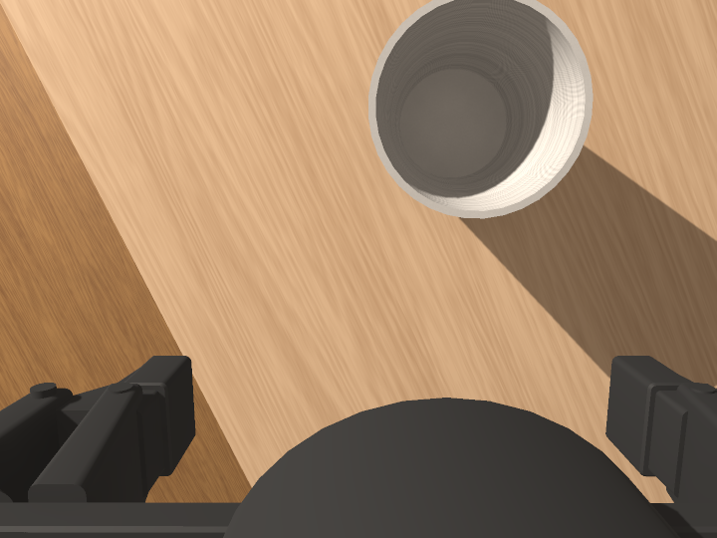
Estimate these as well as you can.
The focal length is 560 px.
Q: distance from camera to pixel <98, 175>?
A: 30.3 cm
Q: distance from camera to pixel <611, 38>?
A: 28.4 cm
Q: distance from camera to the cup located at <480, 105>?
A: 28.8 cm
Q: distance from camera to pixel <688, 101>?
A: 28.8 cm
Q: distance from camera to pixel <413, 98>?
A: 28.8 cm
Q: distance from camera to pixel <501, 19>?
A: 22.6 cm
